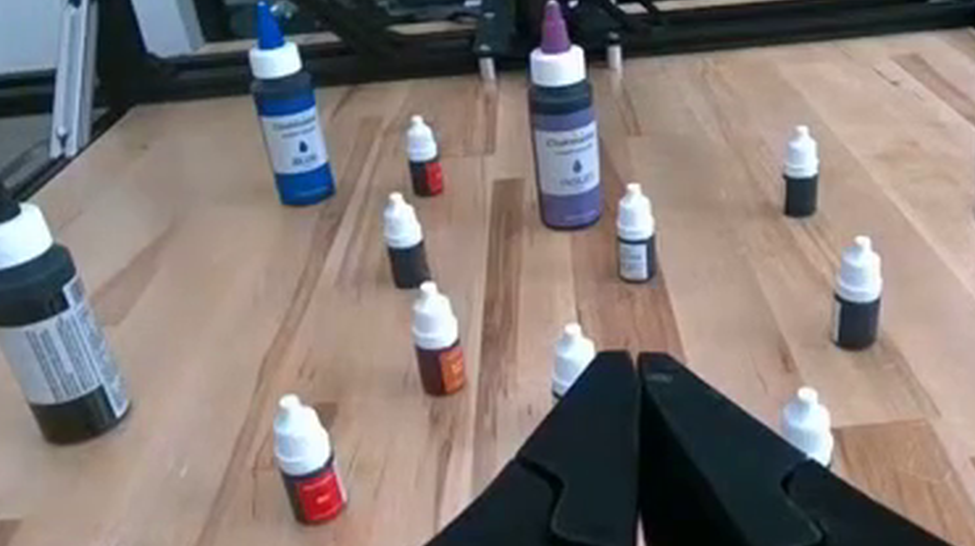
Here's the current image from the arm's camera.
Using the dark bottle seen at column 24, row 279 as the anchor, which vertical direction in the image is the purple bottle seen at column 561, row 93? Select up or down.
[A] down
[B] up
[B]
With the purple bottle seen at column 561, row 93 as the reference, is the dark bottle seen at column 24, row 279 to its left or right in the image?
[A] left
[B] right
[A]
